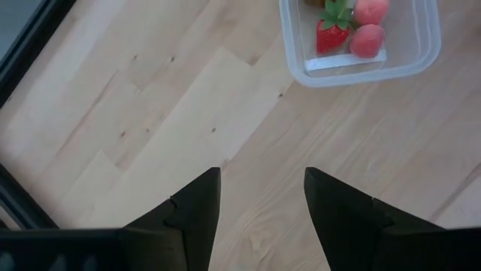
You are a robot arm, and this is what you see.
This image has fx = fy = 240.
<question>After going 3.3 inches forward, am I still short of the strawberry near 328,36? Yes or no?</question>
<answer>Yes.</answer>
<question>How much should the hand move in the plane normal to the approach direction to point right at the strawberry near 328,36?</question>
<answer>Right by 0.073 metres, up by 0.067 metres.</answer>
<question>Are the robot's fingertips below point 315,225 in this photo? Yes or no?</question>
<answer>No.</answer>
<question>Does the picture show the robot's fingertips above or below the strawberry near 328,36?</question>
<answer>Below.</answer>
